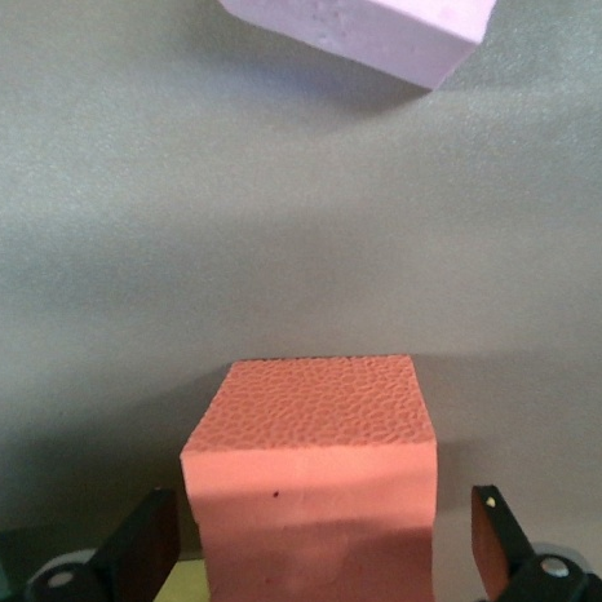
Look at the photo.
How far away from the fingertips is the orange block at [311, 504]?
5.0 centimetres.
